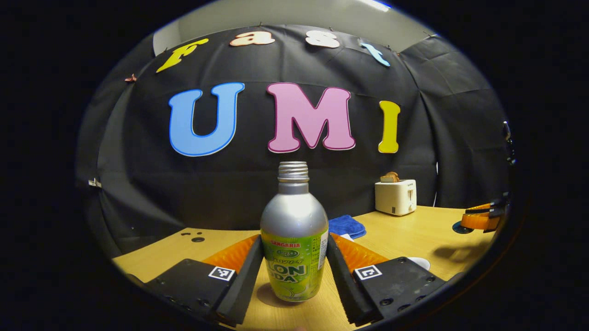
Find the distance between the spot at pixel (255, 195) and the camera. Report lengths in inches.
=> 17.0 in
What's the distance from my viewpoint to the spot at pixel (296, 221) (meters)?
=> 0.093 m
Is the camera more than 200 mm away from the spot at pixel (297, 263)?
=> no
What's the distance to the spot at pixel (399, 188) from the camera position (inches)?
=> 14.9 in
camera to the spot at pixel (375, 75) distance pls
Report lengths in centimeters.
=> 48.5 cm
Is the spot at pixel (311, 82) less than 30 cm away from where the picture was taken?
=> no
